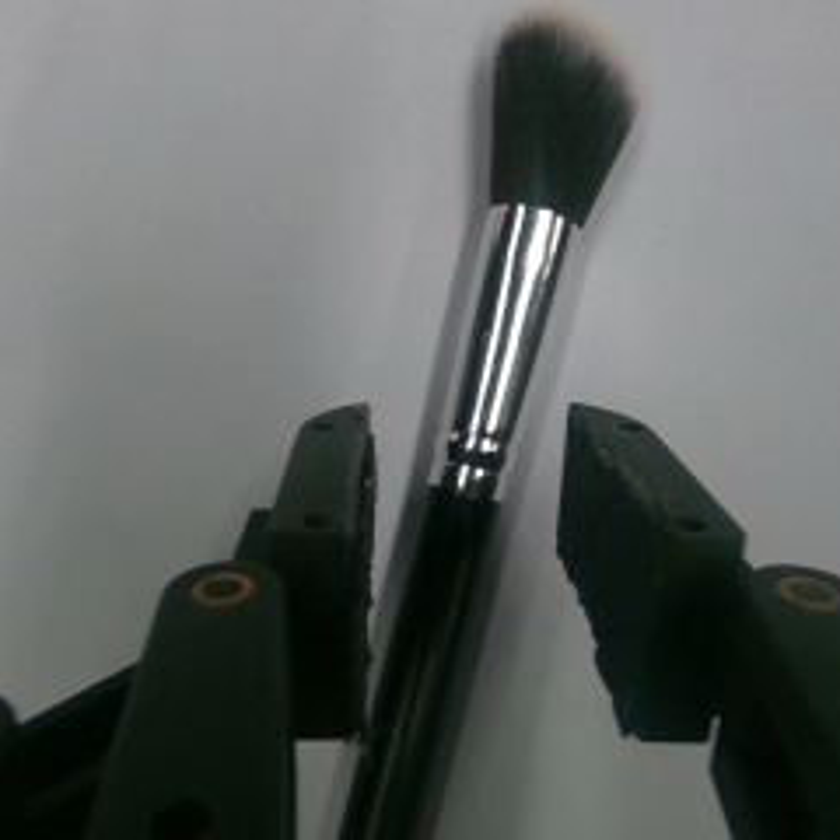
What's the actual width across the brush ferrule at x=530, y=229? In cm, please. Roughly is fine. Number only.
1
What's the overall length of the brush ferrule at x=530, y=229? In cm, please. Roughly is fine. Number only.
5
The mascara brush at x=565, y=99 and the brush ferrule at x=530, y=229: distance? In cm, please. Roughly is fine. Number only.
2
